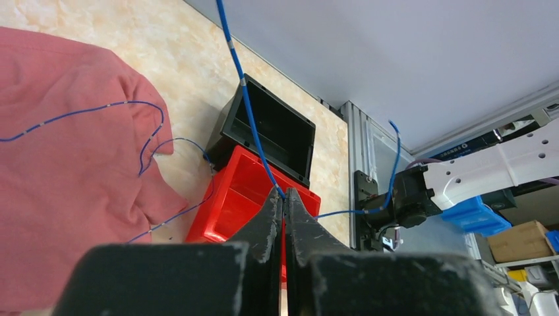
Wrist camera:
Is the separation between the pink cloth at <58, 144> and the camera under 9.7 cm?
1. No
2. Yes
1
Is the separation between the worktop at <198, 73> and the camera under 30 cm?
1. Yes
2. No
2
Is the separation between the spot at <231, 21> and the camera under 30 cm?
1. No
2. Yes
1
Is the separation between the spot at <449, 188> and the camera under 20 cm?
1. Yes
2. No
2
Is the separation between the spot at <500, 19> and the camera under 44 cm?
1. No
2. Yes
1
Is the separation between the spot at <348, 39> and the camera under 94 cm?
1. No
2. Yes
2
